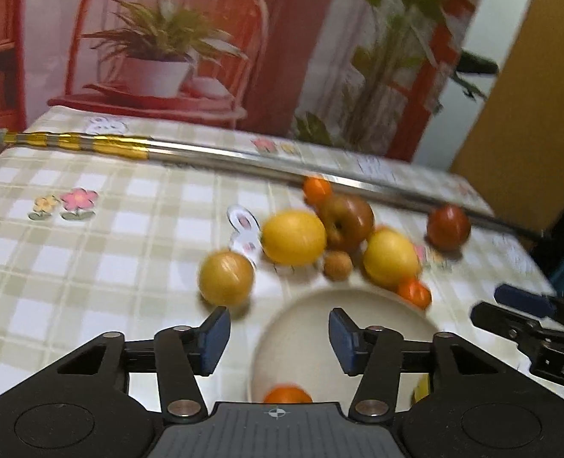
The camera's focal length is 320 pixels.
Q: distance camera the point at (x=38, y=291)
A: 202 mm
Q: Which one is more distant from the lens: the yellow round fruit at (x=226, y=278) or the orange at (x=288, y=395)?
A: the yellow round fruit
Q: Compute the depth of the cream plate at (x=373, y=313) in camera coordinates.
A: 276 mm
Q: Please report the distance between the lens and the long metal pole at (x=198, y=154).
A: 388 mm
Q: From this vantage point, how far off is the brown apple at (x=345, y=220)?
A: 317 mm
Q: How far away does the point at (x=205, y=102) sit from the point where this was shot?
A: 655 mm
